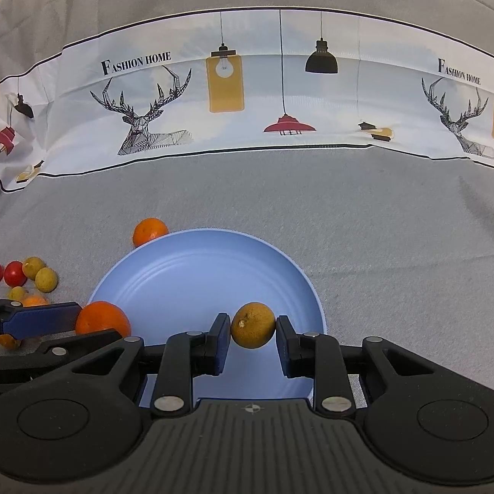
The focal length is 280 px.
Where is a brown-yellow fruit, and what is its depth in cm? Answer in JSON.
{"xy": [252, 326], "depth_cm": 13.4}
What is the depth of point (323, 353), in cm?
8.6
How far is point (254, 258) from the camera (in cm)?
25.3
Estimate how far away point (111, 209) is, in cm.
32.1
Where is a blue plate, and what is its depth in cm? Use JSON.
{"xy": [174, 284], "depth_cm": 25.0}
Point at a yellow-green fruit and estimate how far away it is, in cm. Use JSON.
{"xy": [46, 280], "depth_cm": 23.9}
